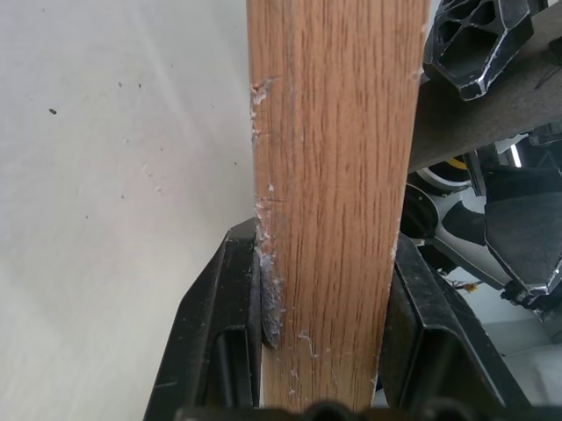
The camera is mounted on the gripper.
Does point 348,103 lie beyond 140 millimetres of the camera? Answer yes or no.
no
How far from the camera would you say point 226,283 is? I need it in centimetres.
Estimated at 7.0 centimetres.
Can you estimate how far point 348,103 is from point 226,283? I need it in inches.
About 1.7 inches apart.
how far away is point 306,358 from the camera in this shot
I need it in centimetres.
It's roughly 8.0 centimetres from the lens.
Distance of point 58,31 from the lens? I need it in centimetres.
Somewhere near 14.2 centimetres.
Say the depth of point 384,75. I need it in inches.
Approximately 2.4 inches.
